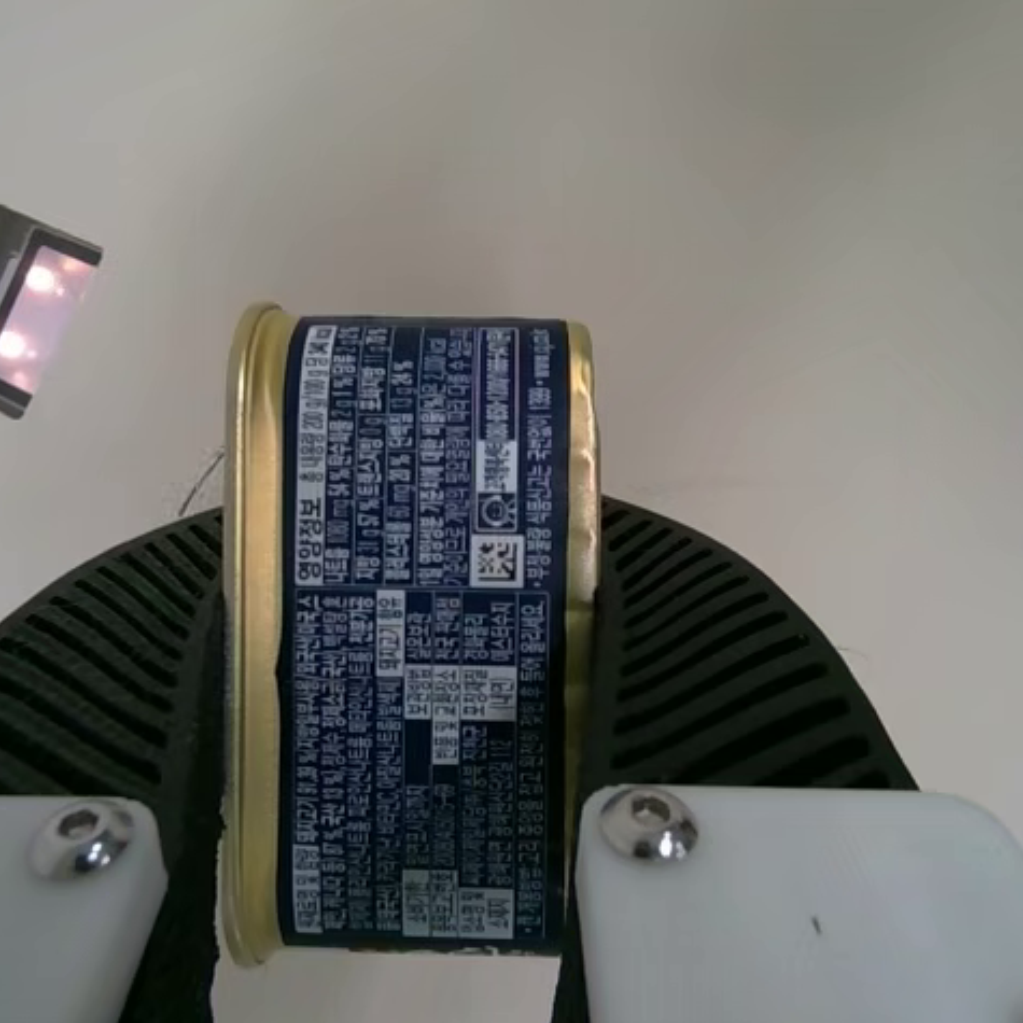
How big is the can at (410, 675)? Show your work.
Actual size ≈ 8.0 cm
Edges: (407, 948), (414, 319)
Size in pixels = √((414 - 407)² + (948 - 319)²) = 629 px
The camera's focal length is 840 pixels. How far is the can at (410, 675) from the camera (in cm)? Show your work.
Depth = focal length · actual size / size in pixels = 840 · 8.0 / 629 = 10.7 cm
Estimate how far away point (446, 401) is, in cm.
10.8
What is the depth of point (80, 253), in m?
0.272
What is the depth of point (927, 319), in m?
0.214
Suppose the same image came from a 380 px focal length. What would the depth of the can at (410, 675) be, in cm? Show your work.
Depth = focal length · actual size / size in pixels = 380 · 8.0 / 629 = 4.8 cm
